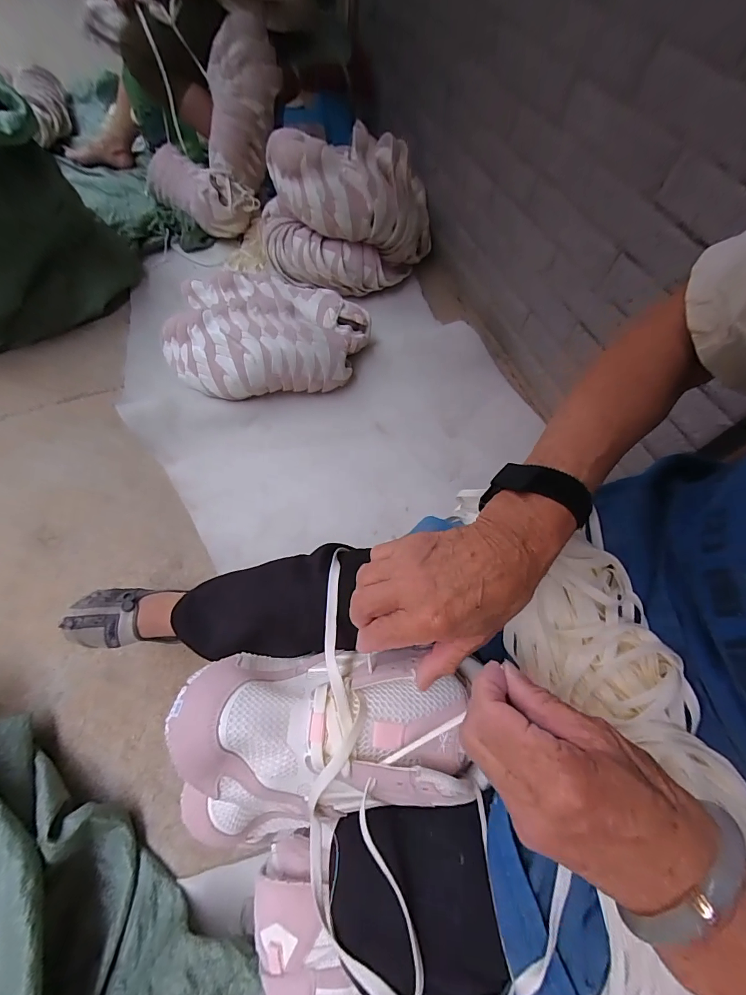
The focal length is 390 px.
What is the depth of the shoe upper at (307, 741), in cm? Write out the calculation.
Endpoints: (166, 745), (467, 705)
Actual size ≈ 20.8 cm
Apparent size = √((467 - 166)² + (745 - 705)²) = 304 px
Depth = focal length · actual size / apparent size = 390 · 20.8 / 304 = 26.7 cm
